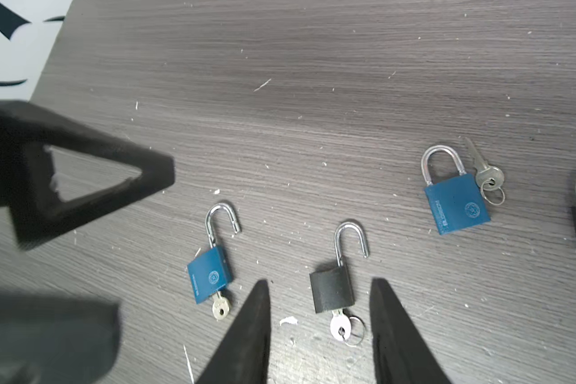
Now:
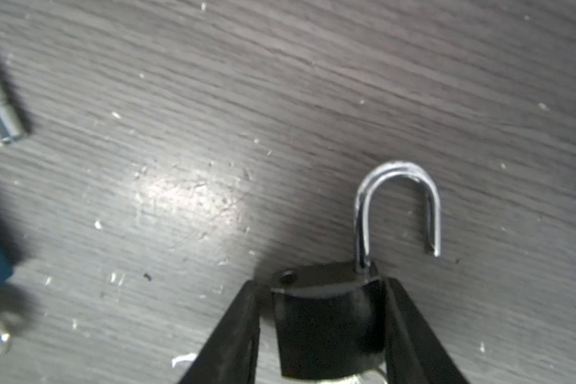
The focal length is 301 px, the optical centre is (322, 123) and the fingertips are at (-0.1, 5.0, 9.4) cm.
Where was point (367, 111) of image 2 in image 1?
[337, 207]
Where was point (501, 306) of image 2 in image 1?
[403, 281]
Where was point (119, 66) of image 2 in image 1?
[266, 205]
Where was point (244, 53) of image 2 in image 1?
[300, 195]
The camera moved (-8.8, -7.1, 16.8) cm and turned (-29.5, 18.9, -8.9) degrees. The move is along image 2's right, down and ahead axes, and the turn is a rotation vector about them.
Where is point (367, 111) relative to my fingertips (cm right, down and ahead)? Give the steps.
Same point in image 1: (337, 207)
Lens distortion: small
With the camera's turn undone = (337, 207) rotated by (29.5, -18.9, 8.9) degrees = (233, 41)
Disparity in x = 233 - 367 = -134 px
Pixels from centre = 233 - 322 = -89 px
Depth = (focal length * move right - pixels from centre * move ahead) / disparity = (301 * (-8.8) - (-89) * 16.8) / (-134) = (-2648.8 - (-1495.2)) / (-134) = -1153.6 / (-134) = 8.6 cm
Right of the camera = (x - centre x) * depth / focal length = (367 - 322) * 8.6 / 301 = 1.3 cm
Down from the camera = (y - centre y) * depth / focal length = (111 - 123) * 8.6 / 301 = -0.3 cm
From the fingertips = (right, down, depth) - fingertips = (1.3, -0.3, 8.6) - (-0.1, 5.0, 9.4) = (1.4, -5.3, -0.8) cm
If I closed now, would that point be between the fingertips? no
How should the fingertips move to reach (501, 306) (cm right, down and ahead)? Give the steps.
Same point in image 1: (403, 281)
Lens distortion: small
With the camera's turn undone = (403, 281) rotated by (29.5, -18.9, 8.9) degrees = (286, 113)
Disparity in x = 286 - 501 = -215 px
Pixels from centre = 286 - 322 = -36 px
Depth = (focal length * move right - pixels from centre * move ahead) / disparity = (301 * (-8.8) - (-36) * 16.8) / (-215) = (-2648.8 - (-604.8)) / (-215) = -2044 / (-215) = 9.5 cm
Right of the camera: about 5.7 cm
Down from the camera: about 5.4 cm
From the fingertips = (right, down, depth) - fingertips = (5.7, 5.4, 9.5) - (-0.1, 5.0, 9.4) = (5.8, 0.4, 0.1) cm
If I closed now, would that point be between the fingertips? no
